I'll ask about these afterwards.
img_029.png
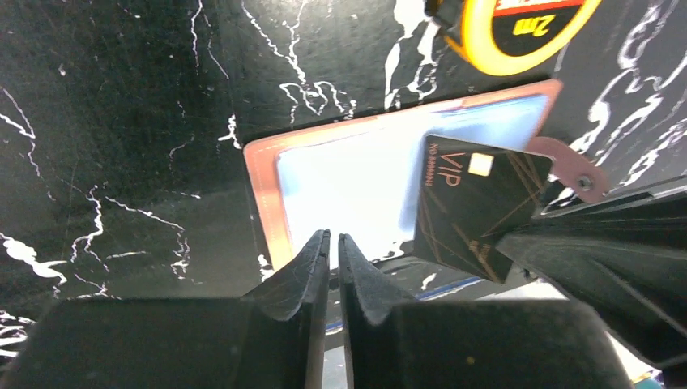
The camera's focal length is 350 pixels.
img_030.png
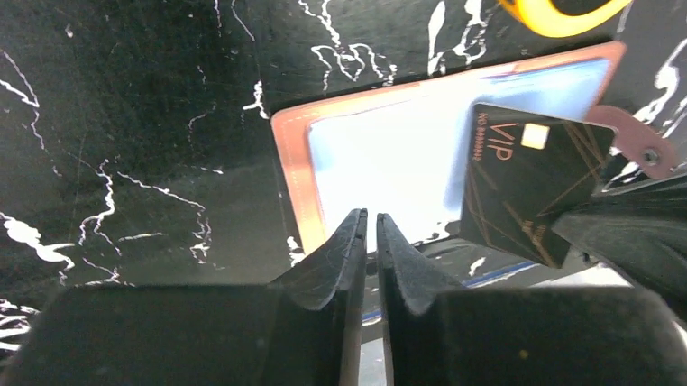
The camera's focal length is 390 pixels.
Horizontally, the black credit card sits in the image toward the right.
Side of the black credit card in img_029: right.
